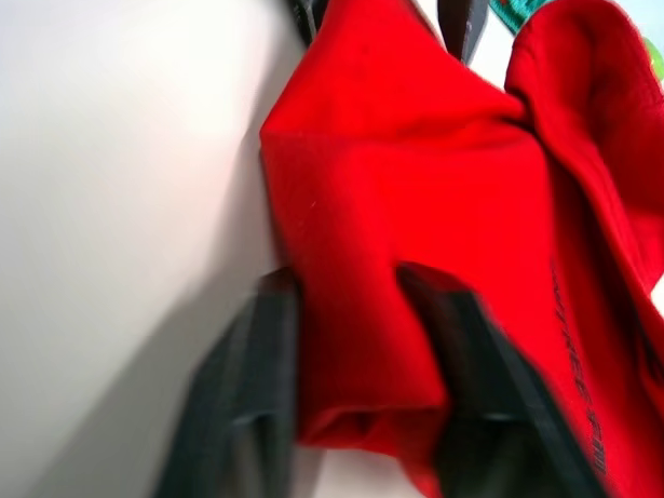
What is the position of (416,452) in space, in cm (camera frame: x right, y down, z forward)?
(1.5, 3.5, 7.3)

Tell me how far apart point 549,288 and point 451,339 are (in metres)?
0.09

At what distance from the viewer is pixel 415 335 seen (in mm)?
69

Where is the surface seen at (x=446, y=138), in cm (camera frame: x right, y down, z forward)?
(3.8, -3.6, 13.9)

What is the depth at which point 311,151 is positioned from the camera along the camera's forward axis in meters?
0.10

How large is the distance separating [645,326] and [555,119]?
85 millimetres

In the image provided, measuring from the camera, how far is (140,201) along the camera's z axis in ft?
0.30

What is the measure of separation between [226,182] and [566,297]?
0.398ft

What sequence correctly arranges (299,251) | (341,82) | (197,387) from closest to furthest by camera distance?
1. (197,387)
2. (299,251)
3. (341,82)

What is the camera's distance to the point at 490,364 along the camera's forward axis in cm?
6.3

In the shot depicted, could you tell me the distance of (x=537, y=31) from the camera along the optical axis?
169 millimetres

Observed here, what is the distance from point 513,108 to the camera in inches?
6.21

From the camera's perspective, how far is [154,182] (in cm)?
9.7

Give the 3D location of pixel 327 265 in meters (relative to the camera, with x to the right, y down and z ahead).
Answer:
(-0.001, 0.003, 0.080)

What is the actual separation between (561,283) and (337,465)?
105mm

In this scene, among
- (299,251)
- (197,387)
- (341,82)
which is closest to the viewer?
(197,387)

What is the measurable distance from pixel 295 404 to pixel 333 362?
1.2 centimetres

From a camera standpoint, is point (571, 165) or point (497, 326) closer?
point (497, 326)

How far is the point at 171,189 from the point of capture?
0.322 feet

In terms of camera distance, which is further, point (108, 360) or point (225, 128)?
point (225, 128)

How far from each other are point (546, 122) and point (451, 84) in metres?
0.05

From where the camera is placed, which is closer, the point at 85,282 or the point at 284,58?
the point at 85,282

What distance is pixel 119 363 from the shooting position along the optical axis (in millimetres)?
78
